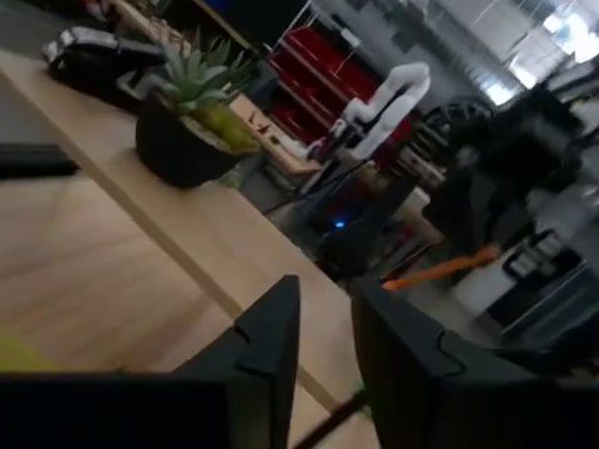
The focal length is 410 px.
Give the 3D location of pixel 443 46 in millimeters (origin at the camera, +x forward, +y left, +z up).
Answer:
(3520, -1251, 1544)

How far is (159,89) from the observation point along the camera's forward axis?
0.329m

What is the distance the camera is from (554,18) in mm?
2995

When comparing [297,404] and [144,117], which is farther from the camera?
[297,404]

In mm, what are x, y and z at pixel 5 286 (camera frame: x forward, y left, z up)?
(337, 250, -53)

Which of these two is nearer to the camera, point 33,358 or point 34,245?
point 33,358

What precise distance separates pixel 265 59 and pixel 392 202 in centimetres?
342.8

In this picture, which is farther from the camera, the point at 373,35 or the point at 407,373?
the point at 373,35

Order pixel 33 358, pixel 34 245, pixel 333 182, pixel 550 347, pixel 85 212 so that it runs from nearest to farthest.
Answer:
pixel 33 358
pixel 34 245
pixel 85 212
pixel 550 347
pixel 333 182

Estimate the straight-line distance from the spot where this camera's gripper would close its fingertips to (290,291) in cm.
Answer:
2.1

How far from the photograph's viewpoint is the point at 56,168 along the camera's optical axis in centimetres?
49.4

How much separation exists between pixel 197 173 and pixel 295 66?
3.688 metres

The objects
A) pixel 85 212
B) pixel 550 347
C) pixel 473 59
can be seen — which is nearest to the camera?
pixel 85 212

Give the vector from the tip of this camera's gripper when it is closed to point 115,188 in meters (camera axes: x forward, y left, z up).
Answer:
(0.188, 0.145, 0.046)

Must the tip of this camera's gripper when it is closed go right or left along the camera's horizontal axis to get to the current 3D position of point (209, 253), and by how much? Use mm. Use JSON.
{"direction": "left", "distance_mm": 79}

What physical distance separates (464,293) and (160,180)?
4.342 meters

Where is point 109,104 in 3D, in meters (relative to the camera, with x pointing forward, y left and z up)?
(0.401, 0.191, 0.121)

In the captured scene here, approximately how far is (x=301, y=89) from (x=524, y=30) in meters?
1.871

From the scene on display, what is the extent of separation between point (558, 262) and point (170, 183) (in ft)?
1.152

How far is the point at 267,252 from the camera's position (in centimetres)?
39.6

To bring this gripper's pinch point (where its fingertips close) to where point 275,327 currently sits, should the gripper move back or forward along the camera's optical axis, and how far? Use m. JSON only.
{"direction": "back", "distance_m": 0.036}

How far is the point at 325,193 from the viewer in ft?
8.055

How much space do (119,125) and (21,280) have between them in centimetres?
16.5

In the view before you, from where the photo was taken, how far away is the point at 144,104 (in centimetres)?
33.9

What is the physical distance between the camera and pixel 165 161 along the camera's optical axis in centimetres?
34.2

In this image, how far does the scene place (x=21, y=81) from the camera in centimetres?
31.4

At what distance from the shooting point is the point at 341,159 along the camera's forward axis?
2211 mm
